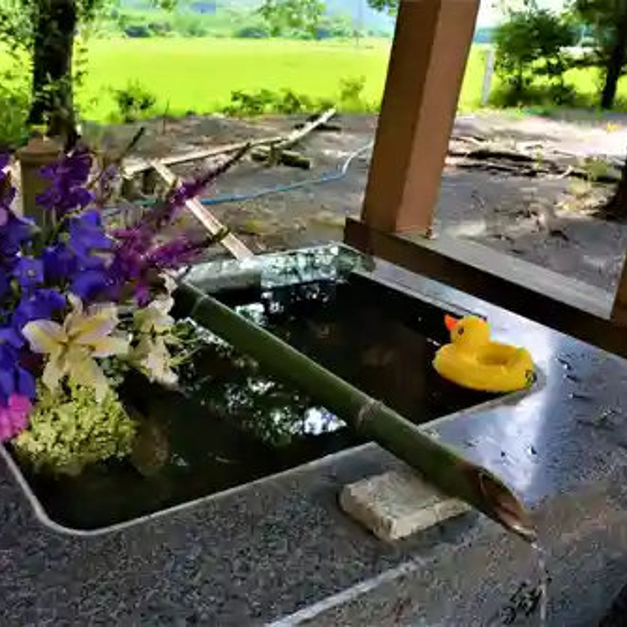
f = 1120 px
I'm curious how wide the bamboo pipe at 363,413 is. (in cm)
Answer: 6.4 cm
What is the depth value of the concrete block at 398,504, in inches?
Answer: 77.1 in
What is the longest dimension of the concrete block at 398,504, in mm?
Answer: 224 mm
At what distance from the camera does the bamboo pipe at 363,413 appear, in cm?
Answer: 204.3 cm
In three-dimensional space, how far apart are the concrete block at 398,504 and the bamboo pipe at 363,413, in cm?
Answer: 17.9 cm
